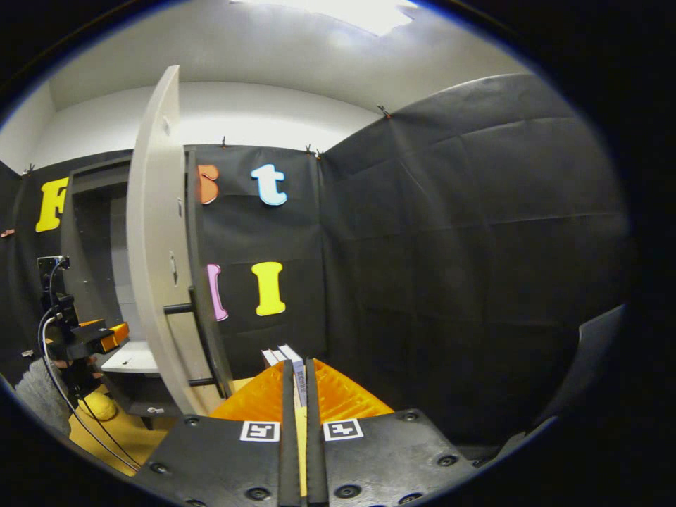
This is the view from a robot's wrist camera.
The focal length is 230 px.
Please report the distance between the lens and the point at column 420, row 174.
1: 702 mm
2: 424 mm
1: 702 mm
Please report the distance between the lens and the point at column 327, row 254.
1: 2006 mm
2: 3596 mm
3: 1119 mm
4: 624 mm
3: 1119 mm
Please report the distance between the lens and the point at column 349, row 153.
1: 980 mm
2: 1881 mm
1: 980 mm
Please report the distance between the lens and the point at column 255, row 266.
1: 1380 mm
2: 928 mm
2: 928 mm
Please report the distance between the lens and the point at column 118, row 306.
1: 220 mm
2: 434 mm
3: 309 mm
2: 434 mm
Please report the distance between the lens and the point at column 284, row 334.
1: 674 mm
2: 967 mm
2: 967 mm
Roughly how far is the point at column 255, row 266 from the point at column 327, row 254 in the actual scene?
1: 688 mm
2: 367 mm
2: 367 mm
